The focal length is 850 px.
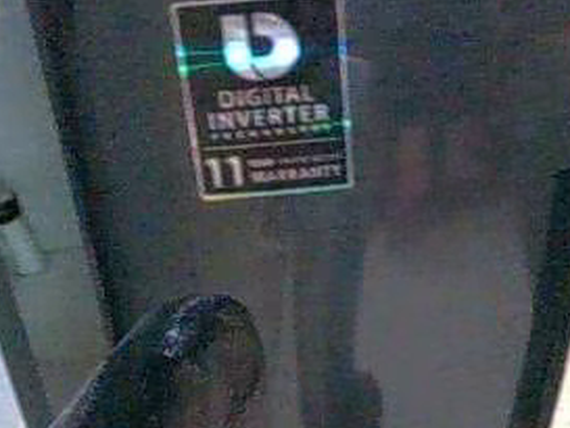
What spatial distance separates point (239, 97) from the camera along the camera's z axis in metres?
0.27

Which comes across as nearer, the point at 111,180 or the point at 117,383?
the point at 117,383

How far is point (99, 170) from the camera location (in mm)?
281

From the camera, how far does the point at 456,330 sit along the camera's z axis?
1.047 feet

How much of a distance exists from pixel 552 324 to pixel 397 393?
0.222 feet

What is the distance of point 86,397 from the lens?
7.6 cm

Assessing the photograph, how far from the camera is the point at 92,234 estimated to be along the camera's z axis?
11.56 inches

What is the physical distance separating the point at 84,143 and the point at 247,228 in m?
0.06

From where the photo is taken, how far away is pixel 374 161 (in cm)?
28.1

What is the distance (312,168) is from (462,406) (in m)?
0.13

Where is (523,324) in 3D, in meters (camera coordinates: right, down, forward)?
(0.092, 0.043, 0.317)

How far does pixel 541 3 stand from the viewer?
25.8 cm

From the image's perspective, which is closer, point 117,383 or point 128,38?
point 117,383

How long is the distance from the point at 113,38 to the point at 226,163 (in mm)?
51

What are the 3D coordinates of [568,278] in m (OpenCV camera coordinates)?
(0.106, 0.024, 0.306)

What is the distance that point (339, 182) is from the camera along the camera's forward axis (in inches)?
11.19
